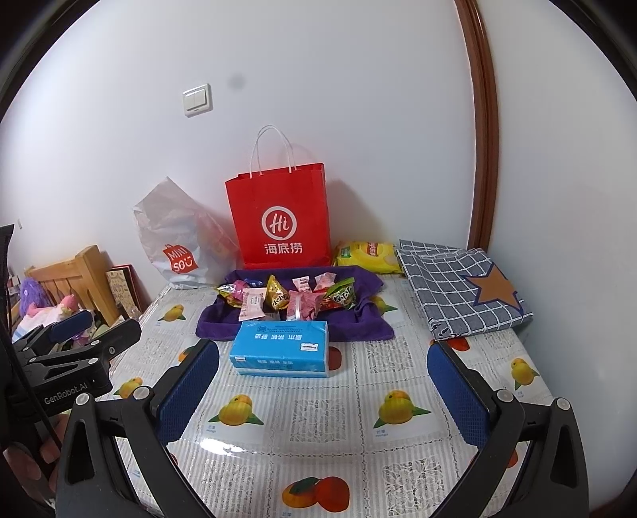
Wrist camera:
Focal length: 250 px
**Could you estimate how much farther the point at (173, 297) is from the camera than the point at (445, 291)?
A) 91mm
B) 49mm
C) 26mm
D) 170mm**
A

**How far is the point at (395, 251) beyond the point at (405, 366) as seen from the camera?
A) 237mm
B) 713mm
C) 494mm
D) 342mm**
A

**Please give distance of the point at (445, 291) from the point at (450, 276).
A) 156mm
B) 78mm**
B

